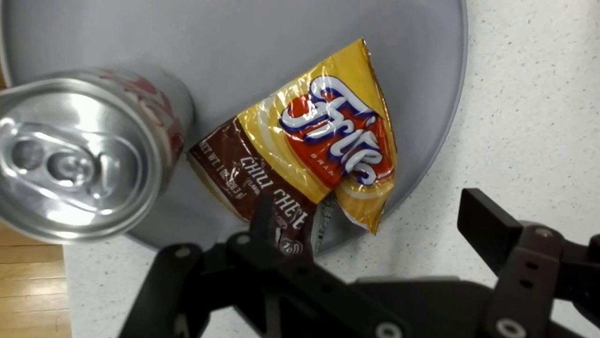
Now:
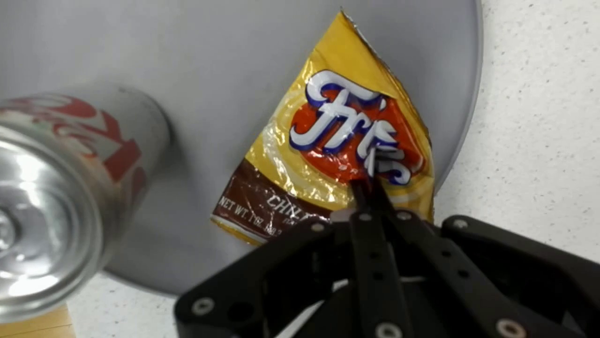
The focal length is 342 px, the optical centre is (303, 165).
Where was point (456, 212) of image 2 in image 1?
[426, 214]
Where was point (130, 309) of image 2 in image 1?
[120, 262]
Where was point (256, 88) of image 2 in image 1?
[267, 76]
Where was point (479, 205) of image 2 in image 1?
[446, 211]
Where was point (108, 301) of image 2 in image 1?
[101, 251]
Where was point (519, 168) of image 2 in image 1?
[484, 183]
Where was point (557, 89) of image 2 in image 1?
[524, 118]
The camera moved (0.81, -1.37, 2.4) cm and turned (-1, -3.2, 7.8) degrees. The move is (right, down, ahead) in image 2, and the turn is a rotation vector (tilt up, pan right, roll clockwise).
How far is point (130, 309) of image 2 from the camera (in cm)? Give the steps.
In image 1: (120, 262)
Lens distortion: small
Corrected for the turn = (120, 262) rotated by (1, 3.2, -7.8) degrees = (159, 275)
Shift in y = 275 - 309 = -34 px
Pixels from centre = 275 - 165 = 110 px
Depth = (focal length * move down - pixels from centre * move ahead) / shift = (342 * (-1.37) - 110 * 2.4) / (-34) = (-468.54 - 264) / (-34) = -732.54 / (-34) = 21.5 cm
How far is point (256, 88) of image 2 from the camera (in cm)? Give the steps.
In image 1: (267, 76)
Lens distortion: small
Corrected for the turn = (267, 76) rotated by (1, 3.2, -7.8) degrees = (274, 75)
Shift in x = 274 - 256 = 18 px
Pixels from centre = 274 - 303 = -29 px
Depth = (focal length * move right - pixels from centre * move ahead) / shift = (342 * 0.81 - (-29) * 2.4) / 18 = (277.02 - (-69.6)) / 18 = 346.62 / 18 = 19.3 cm
